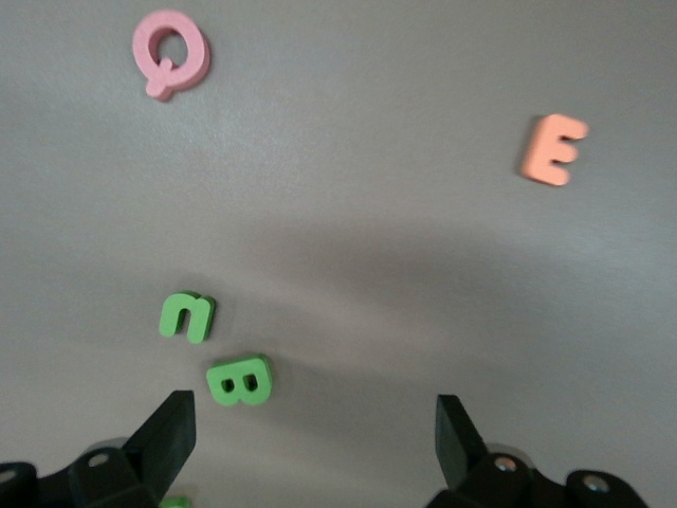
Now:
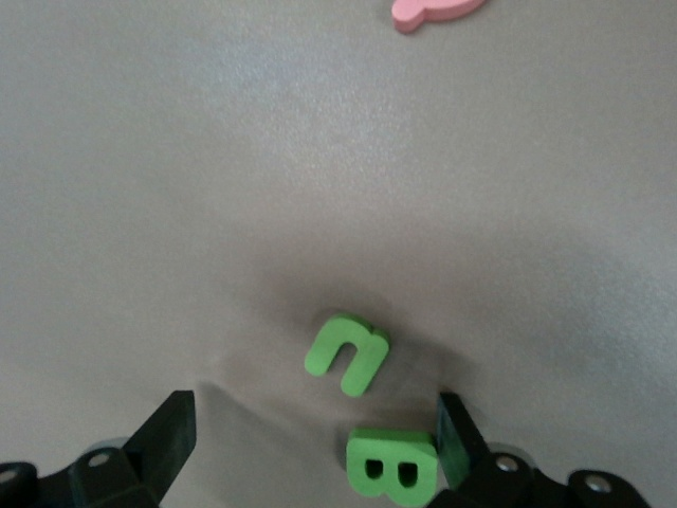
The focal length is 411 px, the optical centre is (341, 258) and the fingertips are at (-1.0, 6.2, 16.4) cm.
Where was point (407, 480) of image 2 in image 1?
[252, 386]
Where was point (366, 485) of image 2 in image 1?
[226, 397]
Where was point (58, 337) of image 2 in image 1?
out of view
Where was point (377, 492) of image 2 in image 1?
[234, 400]
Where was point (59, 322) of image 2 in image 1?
out of view
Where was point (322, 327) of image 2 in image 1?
[163, 303]
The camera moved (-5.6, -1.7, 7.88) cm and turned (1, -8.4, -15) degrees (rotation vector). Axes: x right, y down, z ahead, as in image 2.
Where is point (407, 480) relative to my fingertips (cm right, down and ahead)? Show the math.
Same point in image 1: (252, 386)
Lens distortion: small
Without the rotation = (252, 386) rotated by (-1, 8.4, 15) degrees = (282, 371)
Shift in x = 282 - 407 = -125 px
Pixels from centre = 282 - 341 = -59 px
Depth = (focal length * move right - pixels from centre * move ahead) / shift = (411 * (-5.6) - (-59) * 7.88) / (-125) = (-2301.6 - (-464.92)) / (-125) = -1836.68 / (-125) = 14.7 cm
Right of the camera = (x - centre x) * depth / focal length = (407 - 341) * 14.7 / 411 = 2.4 cm
Down from the camera = (y - centre y) * depth / focal length = (480 - 258) * 14.7 / 411 = 7.9 cm
From the fingertips = (right, down, depth) - fingertips = (2.4, 7.9, 14.7) - (-1.0, 6.2, 16.4) = (3.4, 1.7, -1.7) cm
If I closed now, would that point be between the fingertips? maybe
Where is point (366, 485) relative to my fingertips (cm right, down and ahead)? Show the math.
Same point in image 1: (226, 397)
Lens distortion: small
Without the rotation = (226, 397) rotated by (-1, 8.4, 15) degrees = (256, 374)
Shift in y = 374 - 485 = -111 px
Pixels from centre = 374 - 258 = 116 px
Depth = (focal length * move down - pixels from centre * move ahead) / shift = (411 * (-1.7) - 116 * 7.88) / (-111) = (-698.7 - 914.08) / (-111) = -1612.78 / (-111) = 14.5 cm
Right of the camera = (x - centre x) * depth / focal length = (366 - 341) * 14.5 / 411 = 0.9 cm
Down from the camera = (y - centre y) * depth / focal length = (485 - 258) * 14.5 / 411 = 8.0 cm
From the fingertips = (right, down, depth) - fingertips = (0.9, 8.0, 14.5) - (-1.0, 6.2, 16.4) = (1.9, 1.8, -1.9) cm
If I closed now, would that point be between the fingertips? maybe
